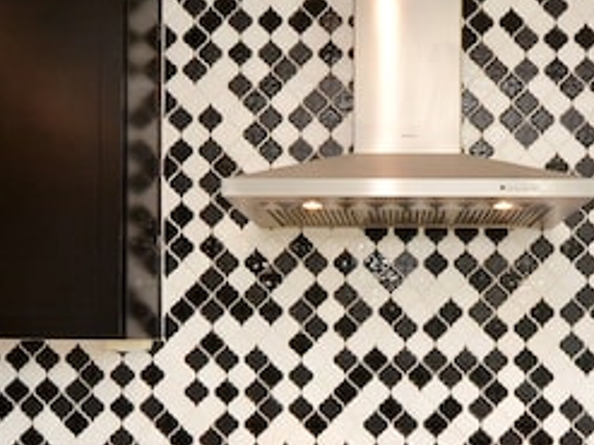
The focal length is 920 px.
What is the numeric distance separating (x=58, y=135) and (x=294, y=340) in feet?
2.78

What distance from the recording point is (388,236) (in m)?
2.70

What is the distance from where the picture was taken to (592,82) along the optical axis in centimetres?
268

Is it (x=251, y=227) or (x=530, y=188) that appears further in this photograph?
(x=251, y=227)

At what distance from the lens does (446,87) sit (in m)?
2.36

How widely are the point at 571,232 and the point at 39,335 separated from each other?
1.49 metres

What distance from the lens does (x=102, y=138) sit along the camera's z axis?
246 cm

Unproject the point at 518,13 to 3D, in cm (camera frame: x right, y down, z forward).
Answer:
(65, -61, 273)

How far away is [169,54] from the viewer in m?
2.83

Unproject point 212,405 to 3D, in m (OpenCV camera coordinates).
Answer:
(-0.25, 0.54, 2.70)

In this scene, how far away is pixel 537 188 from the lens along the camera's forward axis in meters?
2.13

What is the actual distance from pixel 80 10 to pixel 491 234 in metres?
1.26

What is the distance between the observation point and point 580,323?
260cm

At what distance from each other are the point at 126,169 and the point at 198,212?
0.37 m

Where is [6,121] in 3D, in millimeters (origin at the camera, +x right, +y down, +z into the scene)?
(-737, -249, 2486)

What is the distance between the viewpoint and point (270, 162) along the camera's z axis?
2760mm

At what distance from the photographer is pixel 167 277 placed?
109 inches

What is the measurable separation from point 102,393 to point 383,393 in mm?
828

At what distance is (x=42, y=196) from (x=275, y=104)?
72 cm

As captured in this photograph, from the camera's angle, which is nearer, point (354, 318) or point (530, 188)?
point (530, 188)
